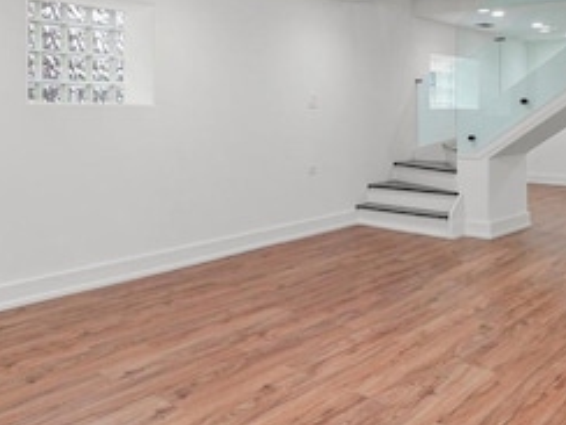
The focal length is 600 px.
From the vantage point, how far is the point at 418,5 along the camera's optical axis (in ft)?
25.9

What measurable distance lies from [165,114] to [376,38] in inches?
139

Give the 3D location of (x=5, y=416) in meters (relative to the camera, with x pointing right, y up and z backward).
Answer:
(-1.26, -0.89, -2.71)

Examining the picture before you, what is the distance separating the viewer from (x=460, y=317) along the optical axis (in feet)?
14.1

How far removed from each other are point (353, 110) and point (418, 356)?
413 centimetres

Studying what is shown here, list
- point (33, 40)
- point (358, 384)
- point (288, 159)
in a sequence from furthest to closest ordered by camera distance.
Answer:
1. point (288, 159)
2. point (33, 40)
3. point (358, 384)

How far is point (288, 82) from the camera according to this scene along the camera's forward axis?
6.27 m

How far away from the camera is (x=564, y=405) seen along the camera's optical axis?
123 inches

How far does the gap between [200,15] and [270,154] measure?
1.64 meters

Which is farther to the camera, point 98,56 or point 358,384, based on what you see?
point 98,56

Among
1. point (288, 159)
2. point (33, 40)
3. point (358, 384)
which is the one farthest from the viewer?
point (288, 159)

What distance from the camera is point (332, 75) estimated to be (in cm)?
683

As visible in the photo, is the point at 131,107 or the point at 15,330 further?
the point at 131,107

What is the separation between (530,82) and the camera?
6358 mm

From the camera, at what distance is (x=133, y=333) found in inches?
147

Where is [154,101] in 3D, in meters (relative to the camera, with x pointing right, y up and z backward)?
(-1.12, 0.97, -4.88)

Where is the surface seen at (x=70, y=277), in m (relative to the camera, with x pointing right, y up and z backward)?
(-1.62, -0.46, -4.43)

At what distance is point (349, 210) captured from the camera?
287 inches

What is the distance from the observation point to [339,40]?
6.86 meters

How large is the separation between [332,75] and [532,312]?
3456mm

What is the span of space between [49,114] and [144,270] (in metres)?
1.55

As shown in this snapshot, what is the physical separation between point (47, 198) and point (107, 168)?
573 mm
